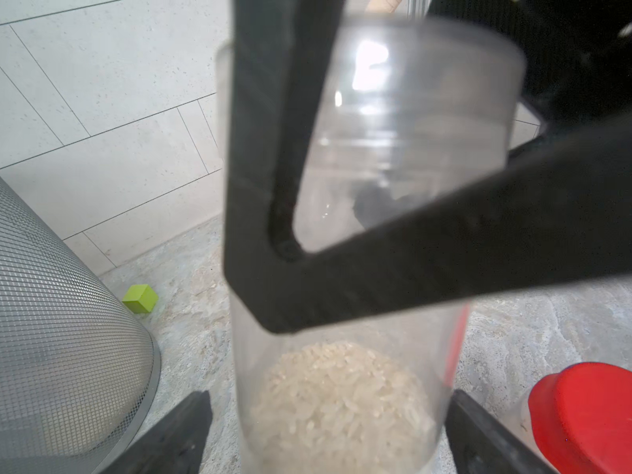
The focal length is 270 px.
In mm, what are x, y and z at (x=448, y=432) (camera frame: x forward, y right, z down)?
(87, 46, 63)

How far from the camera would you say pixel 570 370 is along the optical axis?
0.154 meters

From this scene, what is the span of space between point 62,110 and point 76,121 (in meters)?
0.018

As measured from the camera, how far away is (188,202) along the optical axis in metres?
0.560

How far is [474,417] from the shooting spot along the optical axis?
72mm

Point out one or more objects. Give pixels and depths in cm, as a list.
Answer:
- small green cube [140, 298]: 40.3 cm
- red-lidded jar [616, 418]: 13.3 cm

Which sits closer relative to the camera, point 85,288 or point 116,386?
point 85,288

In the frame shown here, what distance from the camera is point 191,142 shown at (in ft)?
1.686

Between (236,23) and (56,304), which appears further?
(56,304)

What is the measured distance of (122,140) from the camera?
459 mm

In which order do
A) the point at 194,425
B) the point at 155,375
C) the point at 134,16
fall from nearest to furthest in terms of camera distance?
the point at 194,425, the point at 155,375, the point at 134,16

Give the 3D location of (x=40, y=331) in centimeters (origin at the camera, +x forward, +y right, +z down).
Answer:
(20.7, -20.8, 6.7)

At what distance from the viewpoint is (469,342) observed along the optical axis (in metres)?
0.293

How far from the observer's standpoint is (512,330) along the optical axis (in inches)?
11.51

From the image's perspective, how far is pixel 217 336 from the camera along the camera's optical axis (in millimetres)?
355

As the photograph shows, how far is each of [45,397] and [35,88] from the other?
38.2cm

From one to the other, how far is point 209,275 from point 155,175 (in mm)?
219

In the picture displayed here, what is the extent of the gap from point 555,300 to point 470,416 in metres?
0.342
